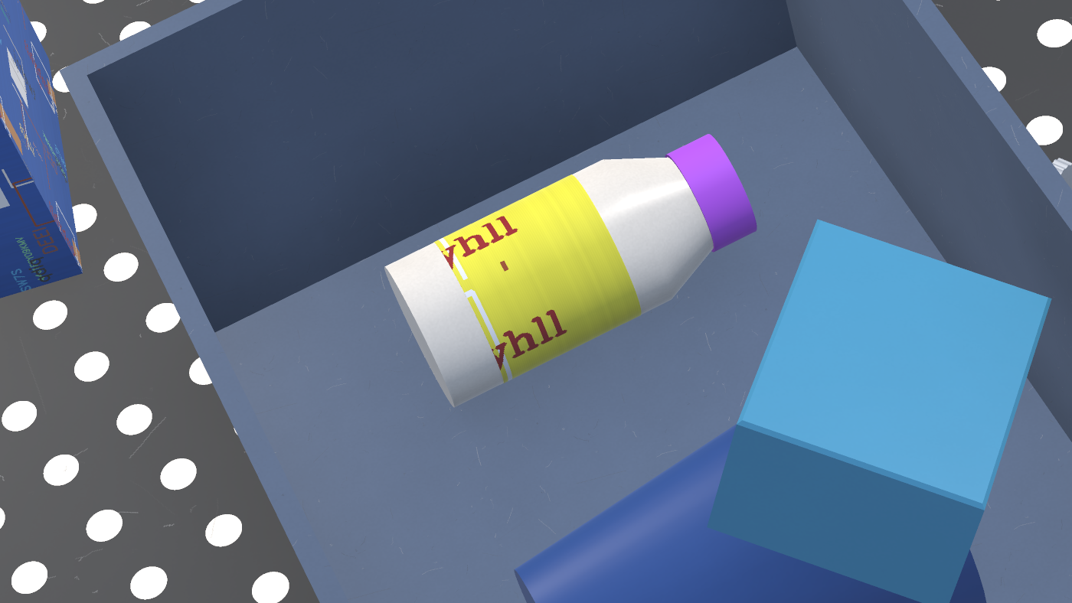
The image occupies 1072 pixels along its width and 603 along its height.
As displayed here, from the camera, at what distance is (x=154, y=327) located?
3.310 feet

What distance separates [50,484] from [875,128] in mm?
252

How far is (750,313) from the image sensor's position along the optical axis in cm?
96.3

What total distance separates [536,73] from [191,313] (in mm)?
165

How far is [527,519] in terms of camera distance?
36.96 inches

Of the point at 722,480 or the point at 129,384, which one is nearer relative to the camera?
the point at 722,480

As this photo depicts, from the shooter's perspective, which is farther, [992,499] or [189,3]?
[189,3]

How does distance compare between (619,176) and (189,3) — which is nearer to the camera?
(619,176)

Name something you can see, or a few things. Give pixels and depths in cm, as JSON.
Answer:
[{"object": "bottle", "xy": [567, 264], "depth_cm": 93.8}]

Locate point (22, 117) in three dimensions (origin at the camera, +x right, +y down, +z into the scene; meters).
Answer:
(-0.147, -0.053, 1.003)

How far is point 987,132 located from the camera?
0.844 m

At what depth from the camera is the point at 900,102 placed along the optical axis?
0.920m

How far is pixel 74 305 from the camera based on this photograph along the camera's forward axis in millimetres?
1020

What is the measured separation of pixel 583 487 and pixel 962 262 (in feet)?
0.389

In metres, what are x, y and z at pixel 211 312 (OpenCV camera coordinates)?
(-0.092, 0.003, 0.993)

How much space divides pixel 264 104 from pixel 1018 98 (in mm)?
216

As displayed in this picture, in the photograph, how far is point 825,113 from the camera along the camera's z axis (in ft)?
3.277

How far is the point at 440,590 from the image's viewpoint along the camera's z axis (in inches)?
36.66
